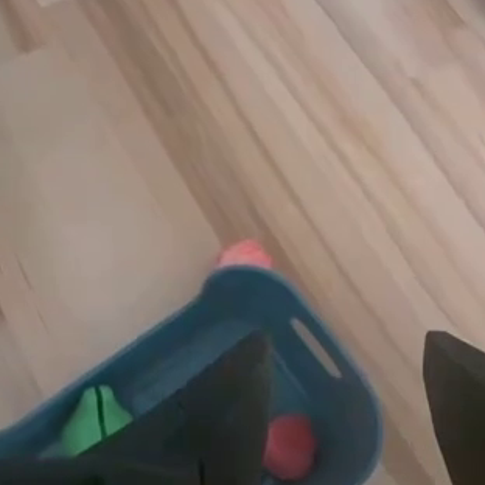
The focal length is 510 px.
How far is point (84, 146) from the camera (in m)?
0.276
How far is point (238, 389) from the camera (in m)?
0.076
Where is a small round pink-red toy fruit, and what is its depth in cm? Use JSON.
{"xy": [291, 443], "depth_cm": 23.4}
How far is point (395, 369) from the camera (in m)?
0.275
